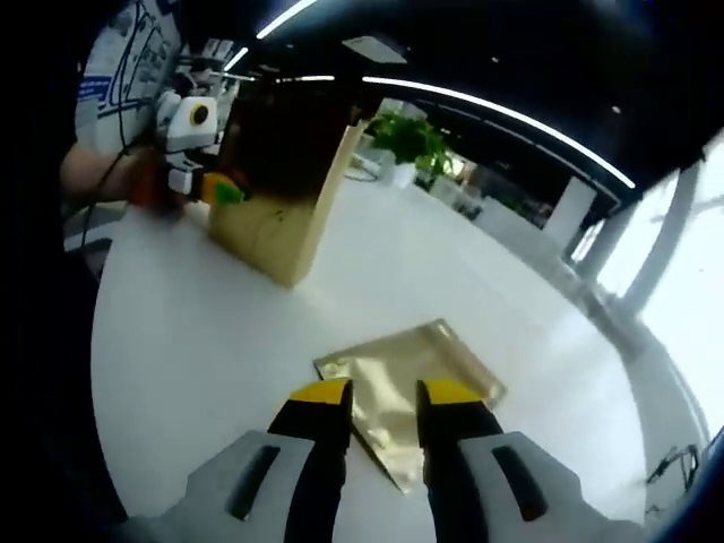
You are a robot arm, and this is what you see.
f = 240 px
Estimate, in the real 3D scene, the distance from the mask box near (286, 194) to the gold mask packet near (421, 368). Use cm. Reply in plain English.
Approximately 19.1 centimetres.
Where along the depth axis is the spot at pixel (403, 309), counting from the camera, in cm? Reply in plain English.
Maybe 27.1 centimetres.
Which one is more in the foreground, the mask box near (286, 194) or the potted plant near (410, 138)? Reply in plain English.
The mask box.
please estimate depth for the gold mask packet near (421, 368)
Use cm. Reply in plain English.
20.4 centimetres from the camera.
At what distance from the camera does the spot at pixel (535, 221) appear, in cm? Reply in plain English.
It's about 447.8 centimetres away.
what's the real distance the potted plant near (410, 138) to the white table near (204, 351)
Use cm. Reply in plain English.
It's about 88.9 centimetres.
Would you say the spot at pixel (561, 215) or the white table near (204, 351) is farther from the camera? Reply in plain English.
The more distant is the spot at pixel (561, 215).
